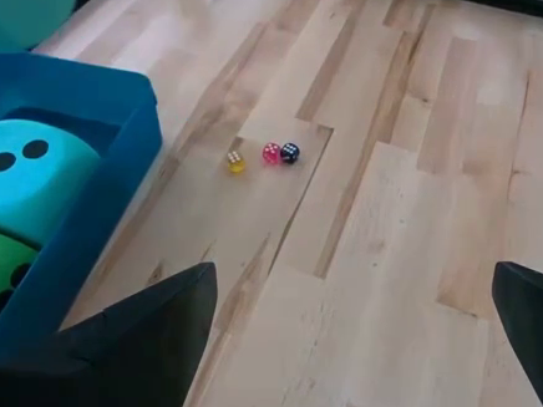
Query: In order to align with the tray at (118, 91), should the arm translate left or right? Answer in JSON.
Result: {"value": "left"}
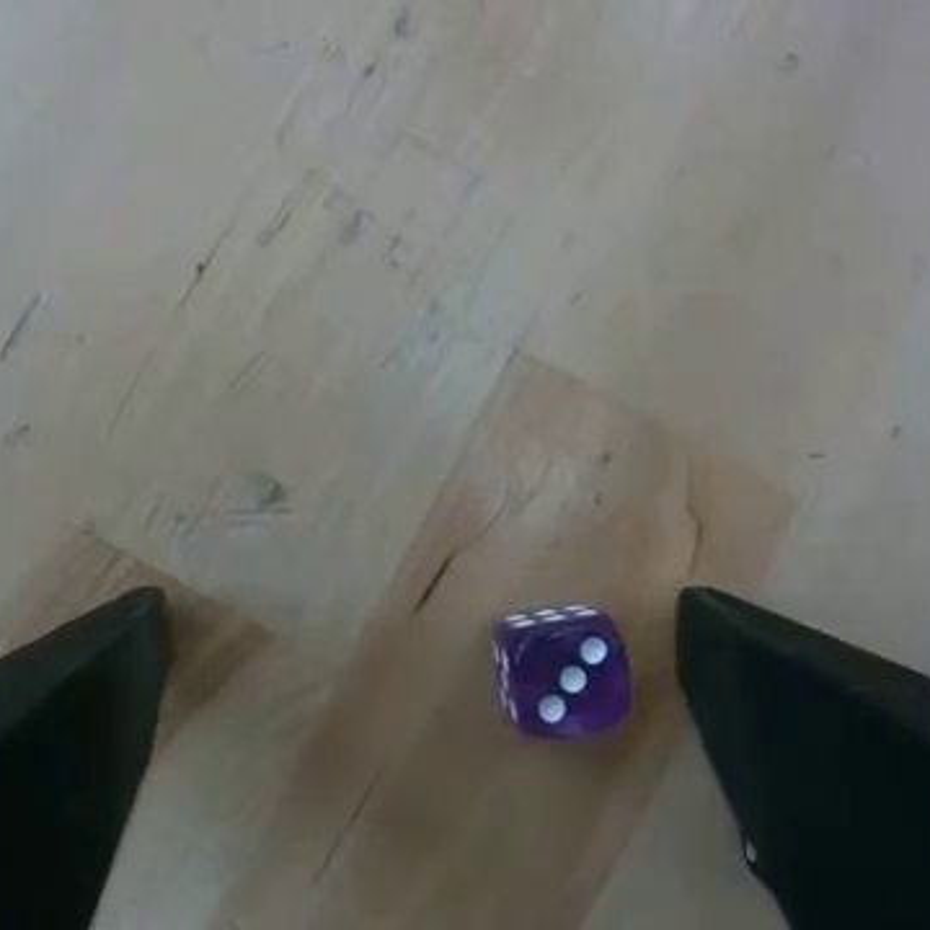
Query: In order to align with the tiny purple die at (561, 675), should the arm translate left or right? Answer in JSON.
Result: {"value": "right"}
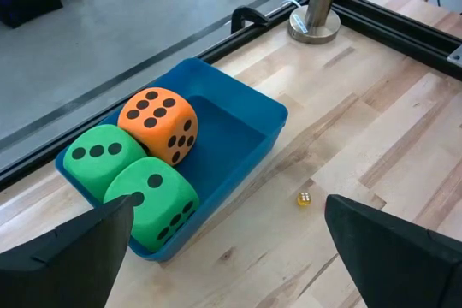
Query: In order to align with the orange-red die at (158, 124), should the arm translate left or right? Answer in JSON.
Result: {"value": "left"}
